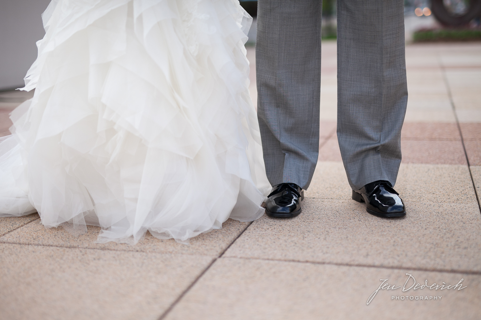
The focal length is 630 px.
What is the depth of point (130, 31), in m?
1.81
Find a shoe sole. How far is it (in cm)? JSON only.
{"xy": [374, 213], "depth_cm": 196.5}
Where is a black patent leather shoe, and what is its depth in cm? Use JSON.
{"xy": [380, 199], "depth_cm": 195.9}
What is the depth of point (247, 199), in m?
1.97
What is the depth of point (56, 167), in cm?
189.6
